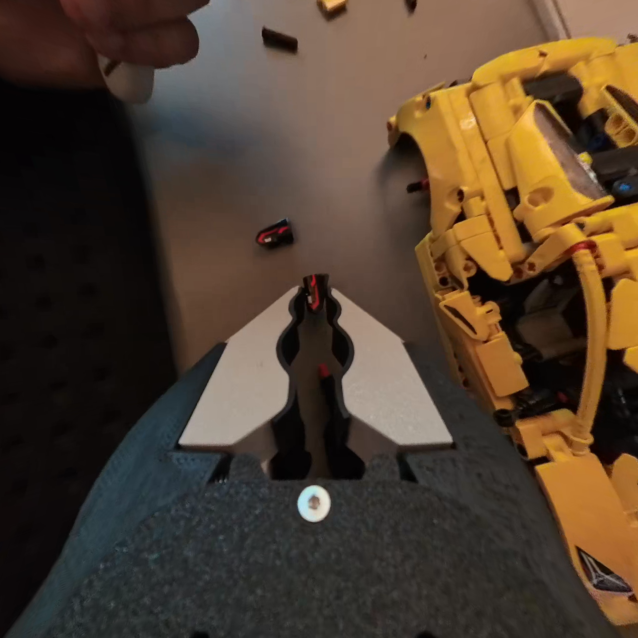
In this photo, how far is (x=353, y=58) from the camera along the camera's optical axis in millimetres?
178

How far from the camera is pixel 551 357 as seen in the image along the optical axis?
127mm

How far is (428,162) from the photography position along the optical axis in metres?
0.127

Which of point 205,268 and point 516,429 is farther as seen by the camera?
point 205,268

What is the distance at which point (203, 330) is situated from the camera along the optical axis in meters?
0.158

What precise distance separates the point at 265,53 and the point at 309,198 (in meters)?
0.108

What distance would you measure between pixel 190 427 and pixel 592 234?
14.8 centimetres

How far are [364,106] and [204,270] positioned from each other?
14.8 cm

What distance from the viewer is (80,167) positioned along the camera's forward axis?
14.8 cm

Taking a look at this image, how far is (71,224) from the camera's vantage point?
0.470 feet

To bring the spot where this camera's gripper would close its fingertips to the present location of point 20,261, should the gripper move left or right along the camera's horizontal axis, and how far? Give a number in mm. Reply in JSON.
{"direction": "left", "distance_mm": 155}

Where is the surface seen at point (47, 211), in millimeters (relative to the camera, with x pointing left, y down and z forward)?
(146, -58, 144)

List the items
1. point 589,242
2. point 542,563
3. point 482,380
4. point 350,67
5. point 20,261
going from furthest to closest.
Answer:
point 350,67 → point 20,261 → point 482,380 → point 589,242 → point 542,563

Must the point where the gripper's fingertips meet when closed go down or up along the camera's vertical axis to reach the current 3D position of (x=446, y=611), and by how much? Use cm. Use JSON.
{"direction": "down", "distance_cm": 5.7}

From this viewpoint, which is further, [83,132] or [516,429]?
[83,132]

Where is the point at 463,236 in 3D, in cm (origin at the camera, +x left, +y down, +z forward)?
(-6.3, -3.6, 11.7)

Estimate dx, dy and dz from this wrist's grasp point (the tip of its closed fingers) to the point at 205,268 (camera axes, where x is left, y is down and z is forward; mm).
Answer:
(68, -15, 10)

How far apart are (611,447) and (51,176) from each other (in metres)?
0.296

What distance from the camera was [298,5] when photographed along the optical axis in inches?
7.20

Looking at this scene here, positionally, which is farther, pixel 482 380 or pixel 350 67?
pixel 350 67

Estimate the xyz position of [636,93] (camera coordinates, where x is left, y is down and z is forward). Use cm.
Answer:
(-14.3, -10.1, 12.0)

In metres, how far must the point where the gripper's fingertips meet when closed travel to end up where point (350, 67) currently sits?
0.155

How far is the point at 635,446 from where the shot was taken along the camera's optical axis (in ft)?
0.356

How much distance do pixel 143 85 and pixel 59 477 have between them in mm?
198

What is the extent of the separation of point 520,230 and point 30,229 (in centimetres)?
24.4

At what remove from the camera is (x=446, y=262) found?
5.61 inches

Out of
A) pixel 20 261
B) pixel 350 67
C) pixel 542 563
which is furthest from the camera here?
pixel 350 67
